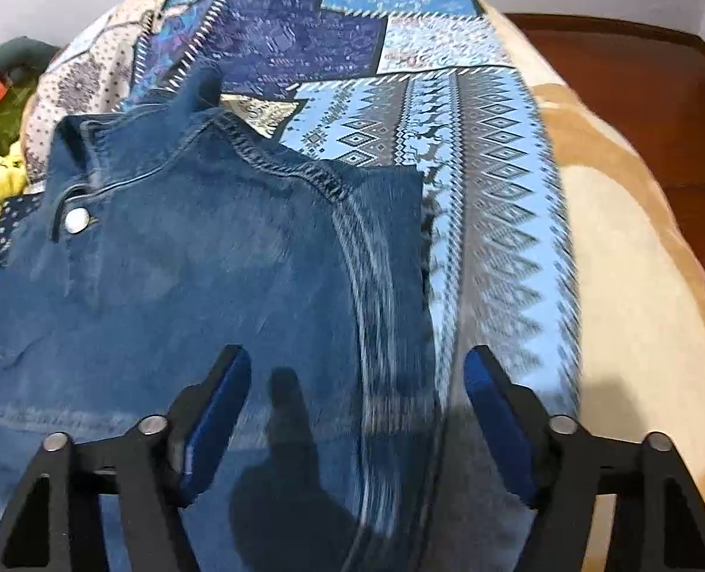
[request] Which one is farther, camera-wise: the surface at 295,482 or the surface at 155,470?
[reply] surface at 295,482
[request] Which one is farther, camera-wise: the surface at 148,213 or the surface at 551,205?
[reply] surface at 148,213
[request] Which one is farther, camera-wise: the surface at 548,46 or the surface at 528,419?
[reply] surface at 548,46
[request] What's the camera's distance to the surface at 565,110? Give it in centimetres. Number only.
[reply] 18.7
